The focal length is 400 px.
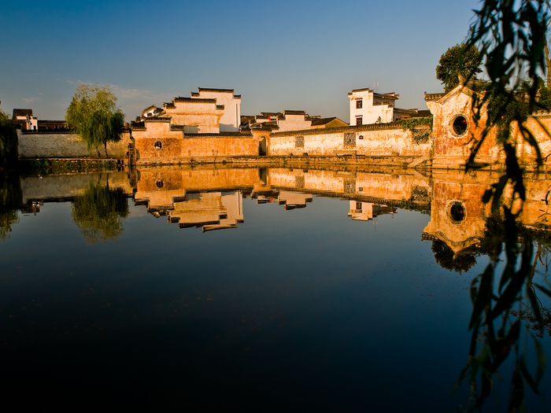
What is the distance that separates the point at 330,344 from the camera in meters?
3.29

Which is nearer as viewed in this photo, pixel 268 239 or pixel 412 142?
pixel 268 239

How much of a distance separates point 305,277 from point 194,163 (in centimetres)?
2680

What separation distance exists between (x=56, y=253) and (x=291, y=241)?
370 centimetres

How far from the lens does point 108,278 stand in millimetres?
4817

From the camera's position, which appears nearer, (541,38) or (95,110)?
(541,38)

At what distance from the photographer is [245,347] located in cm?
321

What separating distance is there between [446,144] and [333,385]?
753 inches

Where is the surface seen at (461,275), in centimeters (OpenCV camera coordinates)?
(225, 84, 504)

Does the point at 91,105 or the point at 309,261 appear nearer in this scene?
the point at 309,261

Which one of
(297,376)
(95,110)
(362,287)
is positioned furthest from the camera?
(95,110)

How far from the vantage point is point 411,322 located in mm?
3721

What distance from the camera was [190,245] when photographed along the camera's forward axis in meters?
6.54

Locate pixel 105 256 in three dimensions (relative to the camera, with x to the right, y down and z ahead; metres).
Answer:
(-2.50, 0.73, 5.80)

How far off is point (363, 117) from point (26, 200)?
36.7 m

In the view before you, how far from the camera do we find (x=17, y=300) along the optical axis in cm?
411

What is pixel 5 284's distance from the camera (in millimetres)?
4604

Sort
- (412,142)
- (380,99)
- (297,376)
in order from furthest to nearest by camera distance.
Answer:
(380,99) > (412,142) > (297,376)

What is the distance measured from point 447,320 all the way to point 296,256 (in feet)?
8.10

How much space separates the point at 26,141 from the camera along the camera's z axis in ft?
97.5

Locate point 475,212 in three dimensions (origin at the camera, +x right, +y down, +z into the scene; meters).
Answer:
(4.15, 0.11, 8.64)

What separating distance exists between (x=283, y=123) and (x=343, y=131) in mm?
11146

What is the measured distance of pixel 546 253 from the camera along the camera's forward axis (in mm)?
5679
